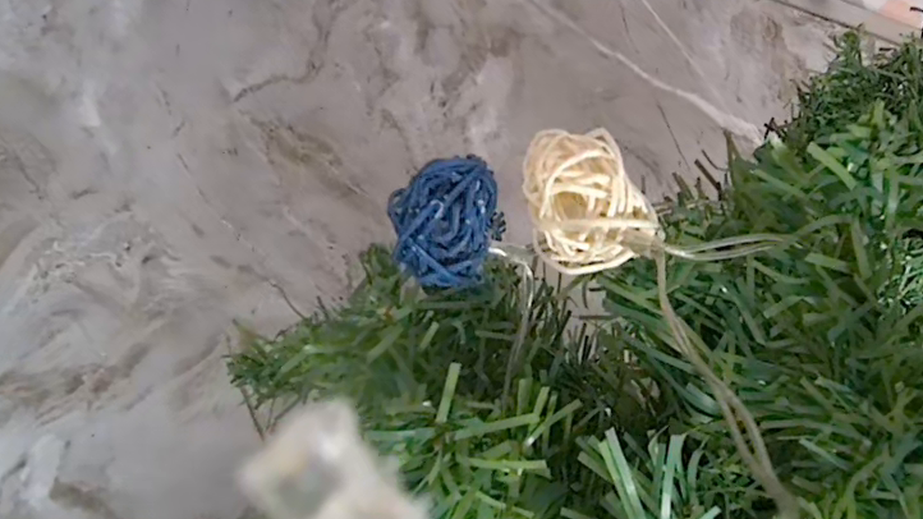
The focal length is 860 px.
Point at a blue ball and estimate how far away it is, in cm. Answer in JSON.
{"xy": [441, 224], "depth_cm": 19.5}
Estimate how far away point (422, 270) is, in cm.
19.6
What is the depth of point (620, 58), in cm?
59.4
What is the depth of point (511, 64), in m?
0.55
